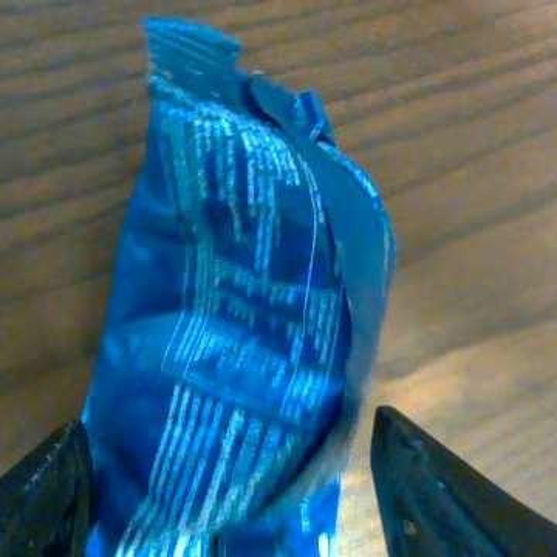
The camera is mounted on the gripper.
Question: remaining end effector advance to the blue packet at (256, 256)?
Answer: Roughly 0.7 cm ahead of the tips.

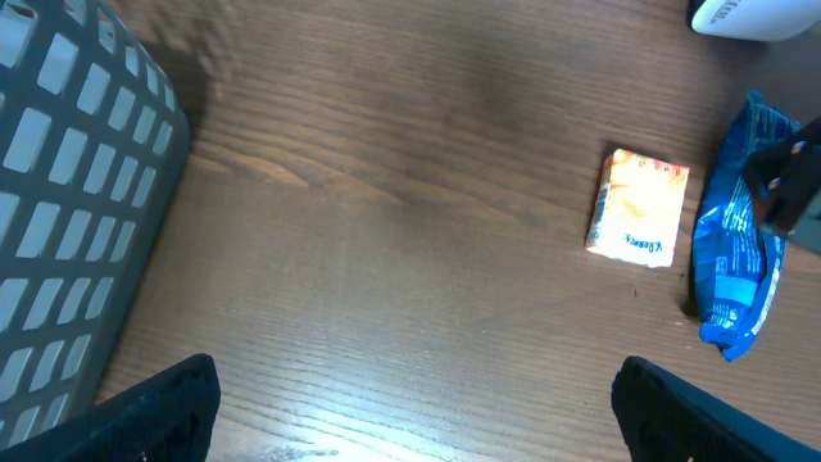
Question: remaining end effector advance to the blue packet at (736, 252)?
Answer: Roughly 18.6 cm ahead of the tips.

